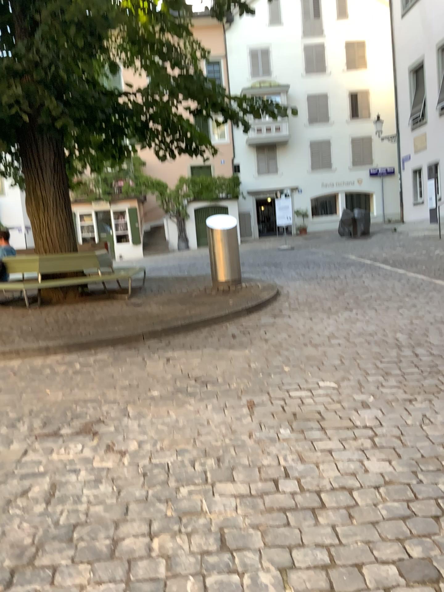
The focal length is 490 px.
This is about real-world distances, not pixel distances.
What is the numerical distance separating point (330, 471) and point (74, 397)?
186 centimetres

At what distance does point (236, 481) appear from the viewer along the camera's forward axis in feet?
7.68

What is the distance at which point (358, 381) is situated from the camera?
3.54 m

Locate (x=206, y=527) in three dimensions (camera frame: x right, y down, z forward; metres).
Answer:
(-0.06, 0.98, 2.03)

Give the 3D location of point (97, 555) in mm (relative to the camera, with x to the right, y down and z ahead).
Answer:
(-471, 1010, 1875)

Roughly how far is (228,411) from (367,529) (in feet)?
4.14

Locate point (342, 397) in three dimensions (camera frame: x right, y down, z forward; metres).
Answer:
(0.80, 0.72, 3.26)

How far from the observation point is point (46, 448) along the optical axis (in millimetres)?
2715

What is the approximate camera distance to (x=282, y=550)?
188 cm

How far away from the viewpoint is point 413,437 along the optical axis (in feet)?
8.89

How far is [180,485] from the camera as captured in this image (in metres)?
2.31

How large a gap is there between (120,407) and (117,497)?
102 cm

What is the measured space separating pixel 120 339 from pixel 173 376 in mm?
1157

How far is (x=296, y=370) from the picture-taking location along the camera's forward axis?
12.5 feet

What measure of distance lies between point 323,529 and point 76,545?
0.98m

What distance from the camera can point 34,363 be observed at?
4.20 meters

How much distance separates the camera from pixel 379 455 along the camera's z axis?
2.52 metres
